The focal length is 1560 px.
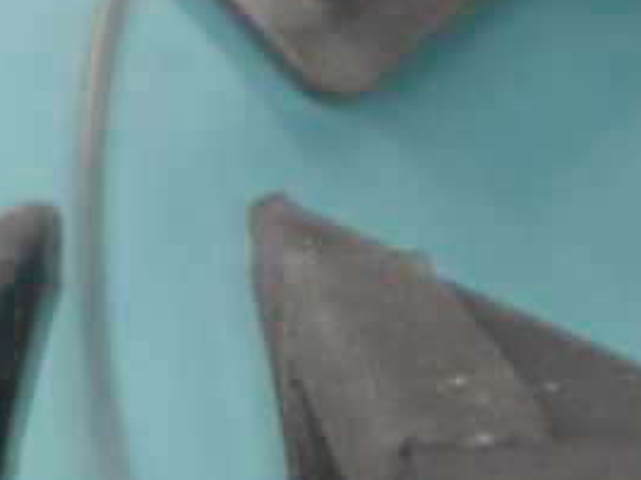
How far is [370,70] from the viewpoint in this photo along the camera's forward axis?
24.7cm

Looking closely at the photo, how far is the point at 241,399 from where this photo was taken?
251 millimetres

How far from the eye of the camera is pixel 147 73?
0.26 m

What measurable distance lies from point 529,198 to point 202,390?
2.52 inches

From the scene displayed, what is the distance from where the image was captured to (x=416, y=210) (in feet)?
0.86

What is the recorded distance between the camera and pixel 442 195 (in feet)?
0.86

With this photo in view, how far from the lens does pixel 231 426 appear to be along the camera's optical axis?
0.25 meters

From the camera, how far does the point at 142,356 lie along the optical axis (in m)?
0.25

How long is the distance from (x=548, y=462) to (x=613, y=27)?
0.19 m

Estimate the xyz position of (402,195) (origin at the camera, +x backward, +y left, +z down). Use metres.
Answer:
(-0.262, -0.013, -0.007)

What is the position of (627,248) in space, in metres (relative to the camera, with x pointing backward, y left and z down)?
(-0.268, -0.051, 0.001)

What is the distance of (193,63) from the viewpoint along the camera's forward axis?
0.845 feet

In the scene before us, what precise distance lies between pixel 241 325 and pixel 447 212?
0.131ft

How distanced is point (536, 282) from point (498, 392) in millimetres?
165
